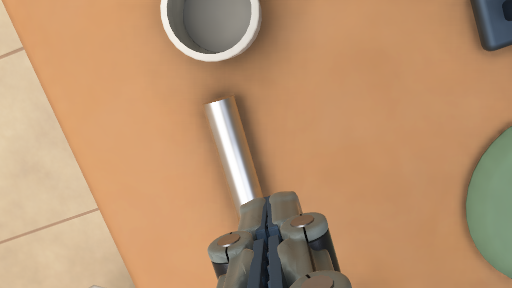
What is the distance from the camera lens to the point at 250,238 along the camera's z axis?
0.471ft

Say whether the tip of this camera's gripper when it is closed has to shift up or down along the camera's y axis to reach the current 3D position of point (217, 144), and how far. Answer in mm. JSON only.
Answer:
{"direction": "up", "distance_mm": 37}

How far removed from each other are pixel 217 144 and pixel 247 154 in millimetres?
19

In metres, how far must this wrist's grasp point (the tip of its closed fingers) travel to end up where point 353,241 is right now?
0.138

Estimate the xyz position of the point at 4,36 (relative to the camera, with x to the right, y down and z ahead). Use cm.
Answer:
(-62.3, -26.6, 106.3)

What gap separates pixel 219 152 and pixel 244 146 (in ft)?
0.051

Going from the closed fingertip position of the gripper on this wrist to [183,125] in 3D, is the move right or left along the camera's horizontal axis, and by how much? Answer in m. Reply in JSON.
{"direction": "left", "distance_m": 0.054}

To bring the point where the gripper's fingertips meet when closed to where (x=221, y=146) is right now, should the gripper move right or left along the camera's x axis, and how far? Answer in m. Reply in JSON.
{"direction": "left", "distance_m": 0.028}

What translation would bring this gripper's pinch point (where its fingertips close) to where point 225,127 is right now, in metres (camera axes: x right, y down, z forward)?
(-0.026, -0.047, 0.088)

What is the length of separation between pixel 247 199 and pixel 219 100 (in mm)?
63

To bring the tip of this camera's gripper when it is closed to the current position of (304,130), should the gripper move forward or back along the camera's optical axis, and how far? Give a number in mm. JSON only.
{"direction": "forward", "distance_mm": 106}

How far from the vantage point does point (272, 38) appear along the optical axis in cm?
26.1

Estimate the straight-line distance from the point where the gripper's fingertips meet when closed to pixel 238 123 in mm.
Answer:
106

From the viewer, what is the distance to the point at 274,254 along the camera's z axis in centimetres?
12.9

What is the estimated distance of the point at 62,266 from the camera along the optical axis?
1.199 metres

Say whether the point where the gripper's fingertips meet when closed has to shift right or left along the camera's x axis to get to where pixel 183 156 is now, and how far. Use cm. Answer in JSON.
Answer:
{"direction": "left", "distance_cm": 5.5}

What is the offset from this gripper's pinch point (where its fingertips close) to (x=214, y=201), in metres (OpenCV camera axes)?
(-0.035, 0.001, 0.120)

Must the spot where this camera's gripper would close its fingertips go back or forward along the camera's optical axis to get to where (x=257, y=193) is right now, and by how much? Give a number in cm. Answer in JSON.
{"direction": "forward", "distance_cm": 10.1}

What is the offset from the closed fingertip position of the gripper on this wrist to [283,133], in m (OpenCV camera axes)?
(0.010, -0.044, 0.107)

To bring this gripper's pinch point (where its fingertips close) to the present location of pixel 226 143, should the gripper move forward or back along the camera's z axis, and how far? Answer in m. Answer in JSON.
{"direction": "forward", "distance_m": 0.090}
